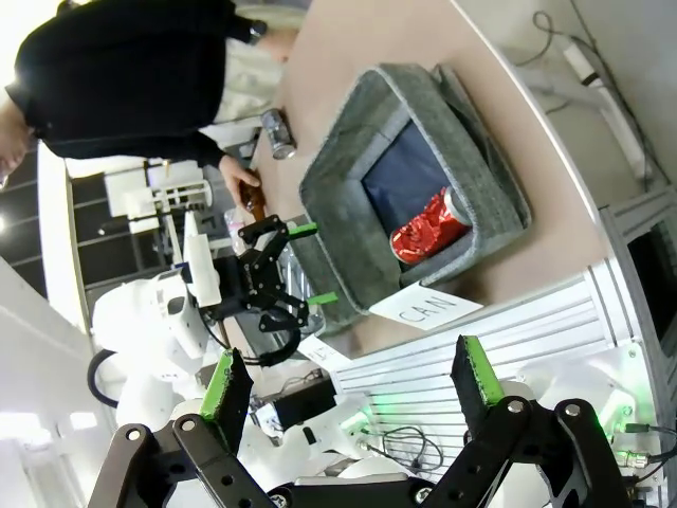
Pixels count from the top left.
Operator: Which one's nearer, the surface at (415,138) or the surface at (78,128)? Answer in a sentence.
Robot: The nearer to the camera, of the surface at (415,138) and the surface at (78,128), is the surface at (415,138).
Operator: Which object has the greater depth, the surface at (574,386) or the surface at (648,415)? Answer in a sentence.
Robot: Comparing the surface at (574,386) with the surface at (648,415), the object at greater depth is the surface at (574,386).
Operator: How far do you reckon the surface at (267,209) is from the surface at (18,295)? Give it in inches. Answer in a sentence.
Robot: The distance of the surface at (267,209) from the surface at (18,295) is about 123.4 inches.
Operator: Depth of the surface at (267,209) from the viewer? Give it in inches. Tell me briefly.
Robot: The scene depth at the surface at (267,209) is 40.2 inches.
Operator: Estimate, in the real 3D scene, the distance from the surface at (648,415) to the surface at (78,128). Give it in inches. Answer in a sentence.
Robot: The distance from the surface at (648,415) to the surface at (78,128) is 49.1 inches.
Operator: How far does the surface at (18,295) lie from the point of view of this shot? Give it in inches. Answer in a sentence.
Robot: The distance between the lens and the surface at (18,295) is 102.0 inches.
